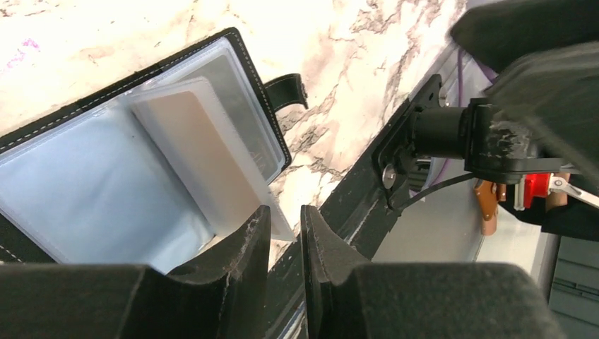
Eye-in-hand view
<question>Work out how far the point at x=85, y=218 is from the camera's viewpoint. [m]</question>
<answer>Estimated at 0.143 metres.</answer>
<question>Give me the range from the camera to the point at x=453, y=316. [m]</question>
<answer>Close to 0.030 metres.</answer>
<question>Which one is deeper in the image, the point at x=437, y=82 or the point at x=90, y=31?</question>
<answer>The point at x=437, y=82 is further.</answer>
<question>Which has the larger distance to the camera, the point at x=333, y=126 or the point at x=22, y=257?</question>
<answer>The point at x=333, y=126 lies farther out.</answer>
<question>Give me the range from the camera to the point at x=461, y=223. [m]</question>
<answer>The depth is 0.635 metres.</answer>
